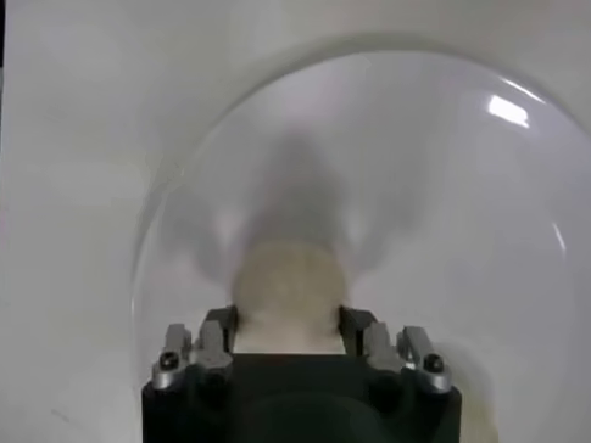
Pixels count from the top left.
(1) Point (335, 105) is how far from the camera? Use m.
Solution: Approx. 0.24 m.
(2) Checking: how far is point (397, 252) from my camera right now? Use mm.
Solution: Approx. 260 mm.
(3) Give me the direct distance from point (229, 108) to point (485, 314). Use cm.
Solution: Approx. 21 cm.
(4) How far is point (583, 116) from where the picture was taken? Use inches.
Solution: Approx. 11 in.
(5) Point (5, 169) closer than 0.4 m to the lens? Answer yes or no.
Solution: Yes.
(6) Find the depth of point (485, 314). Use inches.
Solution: Approx. 11 in.
